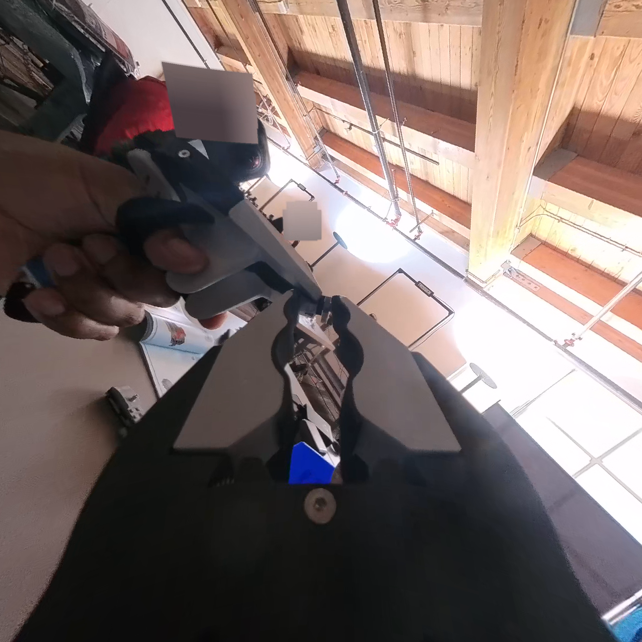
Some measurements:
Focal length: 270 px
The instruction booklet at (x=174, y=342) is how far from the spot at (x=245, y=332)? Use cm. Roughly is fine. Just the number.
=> 40
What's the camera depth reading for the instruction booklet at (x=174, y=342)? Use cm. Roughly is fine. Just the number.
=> 44
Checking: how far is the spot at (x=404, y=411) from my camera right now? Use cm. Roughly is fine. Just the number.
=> 7
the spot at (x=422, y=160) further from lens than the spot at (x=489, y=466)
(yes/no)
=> yes
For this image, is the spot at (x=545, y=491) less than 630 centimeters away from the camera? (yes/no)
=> yes
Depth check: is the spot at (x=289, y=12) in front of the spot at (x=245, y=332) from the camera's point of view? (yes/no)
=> no
